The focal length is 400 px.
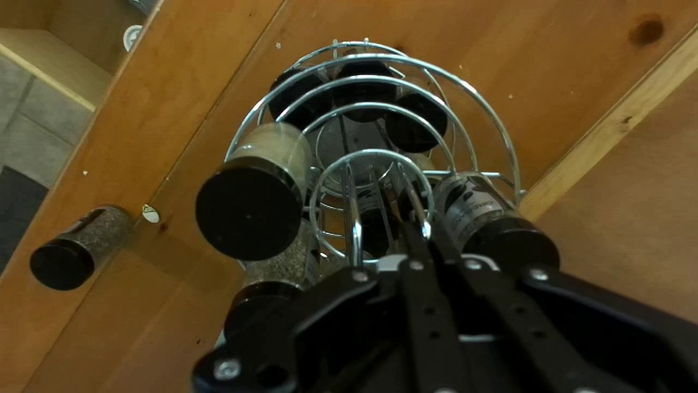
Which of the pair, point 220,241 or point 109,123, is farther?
point 109,123

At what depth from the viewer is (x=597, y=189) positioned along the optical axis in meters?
0.34

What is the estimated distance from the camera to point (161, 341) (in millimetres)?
457

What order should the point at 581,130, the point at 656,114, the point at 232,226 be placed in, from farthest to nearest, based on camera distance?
the point at 581,130, the point at 656,114, the point at 232,226

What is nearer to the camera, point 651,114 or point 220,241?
point 220,241

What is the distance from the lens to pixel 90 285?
0.43 metres

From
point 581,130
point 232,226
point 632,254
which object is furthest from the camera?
point 581,130

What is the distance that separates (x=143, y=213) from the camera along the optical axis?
0.40 meters

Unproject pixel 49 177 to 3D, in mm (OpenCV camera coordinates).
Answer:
(-861, -62, 1141)

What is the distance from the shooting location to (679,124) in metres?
0.32

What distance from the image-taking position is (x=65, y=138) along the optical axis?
110.8 cm

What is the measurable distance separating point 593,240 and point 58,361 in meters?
0.57

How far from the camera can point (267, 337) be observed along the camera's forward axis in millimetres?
92

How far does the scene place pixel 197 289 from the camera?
433 mm

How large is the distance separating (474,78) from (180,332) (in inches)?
16.19

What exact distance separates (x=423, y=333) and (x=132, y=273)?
0.42 metres

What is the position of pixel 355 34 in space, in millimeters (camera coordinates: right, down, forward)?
(3, -142, 346)

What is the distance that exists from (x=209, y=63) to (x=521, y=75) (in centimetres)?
28.1

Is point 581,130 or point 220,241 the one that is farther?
point 581,130

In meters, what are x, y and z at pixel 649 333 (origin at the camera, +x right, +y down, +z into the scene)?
(0.071, 0.032, 0.096)

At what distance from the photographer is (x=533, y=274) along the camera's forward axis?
0.394ft
